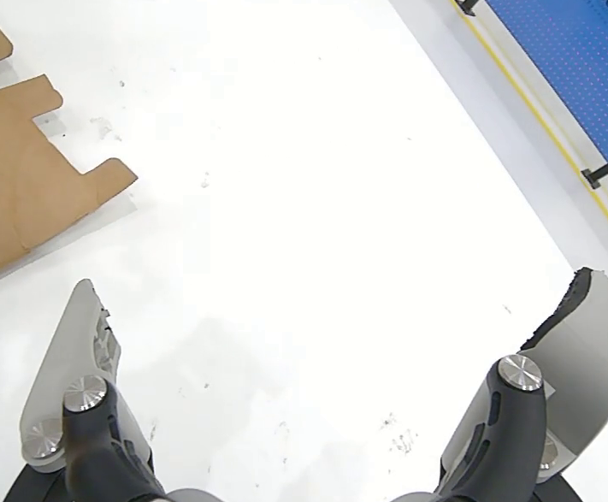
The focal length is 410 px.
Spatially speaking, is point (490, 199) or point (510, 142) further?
point (510, 142)

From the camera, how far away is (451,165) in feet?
1.313

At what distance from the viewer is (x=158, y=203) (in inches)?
9.24

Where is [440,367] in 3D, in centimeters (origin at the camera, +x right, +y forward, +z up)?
(8.7, 27.5, -8.3)

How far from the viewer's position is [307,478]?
0.657 feet

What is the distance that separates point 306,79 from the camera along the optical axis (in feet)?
1.166

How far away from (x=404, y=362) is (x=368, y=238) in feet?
0.298

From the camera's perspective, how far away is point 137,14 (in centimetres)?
29.9

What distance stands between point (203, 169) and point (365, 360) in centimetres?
15.5

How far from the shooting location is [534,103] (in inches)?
101.61

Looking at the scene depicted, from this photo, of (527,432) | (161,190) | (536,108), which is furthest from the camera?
(536,108)

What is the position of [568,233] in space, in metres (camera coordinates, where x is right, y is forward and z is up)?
(1.313, 2.024, 0.069)

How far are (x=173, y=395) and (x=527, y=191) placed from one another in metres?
2.182

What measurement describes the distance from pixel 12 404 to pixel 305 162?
8.68 inches

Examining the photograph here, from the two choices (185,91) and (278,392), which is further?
(185,91)

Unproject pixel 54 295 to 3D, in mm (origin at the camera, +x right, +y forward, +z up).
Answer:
(-117, 188, -22)

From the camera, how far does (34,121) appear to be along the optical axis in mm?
224

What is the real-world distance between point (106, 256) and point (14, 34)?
0.155m

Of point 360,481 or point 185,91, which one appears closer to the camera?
point 360,481

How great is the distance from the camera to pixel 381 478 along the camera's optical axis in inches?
8.58

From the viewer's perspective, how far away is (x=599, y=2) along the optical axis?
2277 mm

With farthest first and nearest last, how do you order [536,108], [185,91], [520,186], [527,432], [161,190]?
[536,108], [520,186], [185,91], [161,190], [527,432]

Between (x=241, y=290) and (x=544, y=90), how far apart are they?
309.0 centimetres
